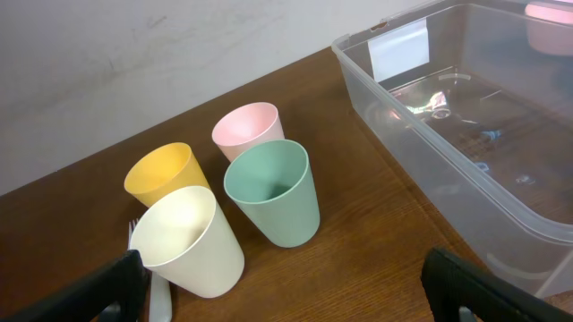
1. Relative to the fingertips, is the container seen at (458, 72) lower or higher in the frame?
The container seen at (458, 72) is higher in the frame.
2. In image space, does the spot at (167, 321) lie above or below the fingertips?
In the camera image, the spot at (167, 321) is below the fingertips.
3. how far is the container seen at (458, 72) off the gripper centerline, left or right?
Something like 237 millimetres to the right.
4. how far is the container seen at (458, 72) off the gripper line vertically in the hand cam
Go 7 millimetres up.
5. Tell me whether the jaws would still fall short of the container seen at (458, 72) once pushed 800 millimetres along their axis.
No.
